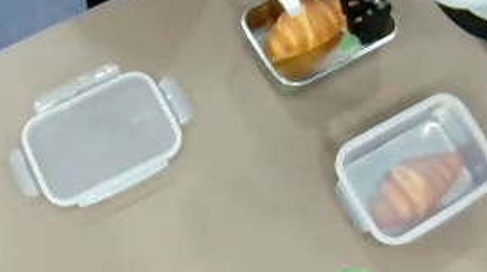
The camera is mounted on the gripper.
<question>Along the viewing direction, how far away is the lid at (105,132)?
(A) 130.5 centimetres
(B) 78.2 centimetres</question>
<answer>(B)</answer>
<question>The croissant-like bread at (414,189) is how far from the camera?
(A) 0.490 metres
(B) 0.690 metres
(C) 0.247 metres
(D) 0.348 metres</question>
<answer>(B)</answer>
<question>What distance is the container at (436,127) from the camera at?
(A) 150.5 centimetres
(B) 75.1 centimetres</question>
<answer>(B)</answer>
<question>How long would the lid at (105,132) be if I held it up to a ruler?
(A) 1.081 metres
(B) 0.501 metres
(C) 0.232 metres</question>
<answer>(C)</answer>
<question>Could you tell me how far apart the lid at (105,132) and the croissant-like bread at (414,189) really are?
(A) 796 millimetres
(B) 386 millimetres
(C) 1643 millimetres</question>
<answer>(B)</answer>
